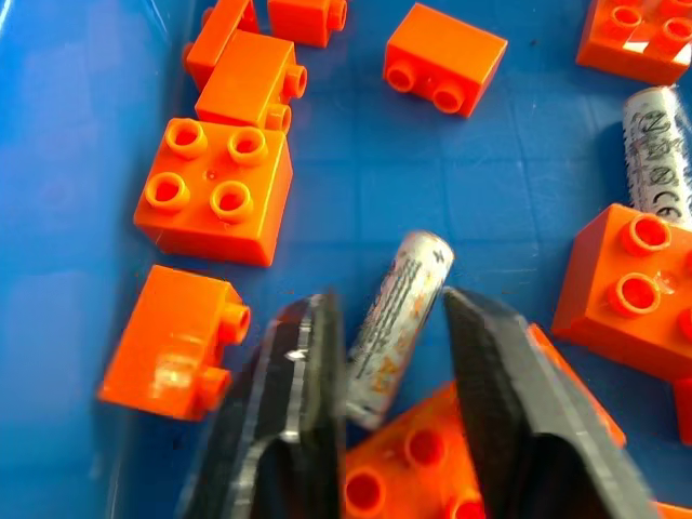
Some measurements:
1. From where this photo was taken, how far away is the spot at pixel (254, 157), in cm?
It's about 10.3 cm away.
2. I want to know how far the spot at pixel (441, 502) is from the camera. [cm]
Approximately 8.6 cm.
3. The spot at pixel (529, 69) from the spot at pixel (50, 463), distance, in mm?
Just about 165 mm.
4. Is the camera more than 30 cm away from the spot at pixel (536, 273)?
No
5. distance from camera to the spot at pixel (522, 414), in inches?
2.4 in.
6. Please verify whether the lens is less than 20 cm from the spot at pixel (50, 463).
Yes
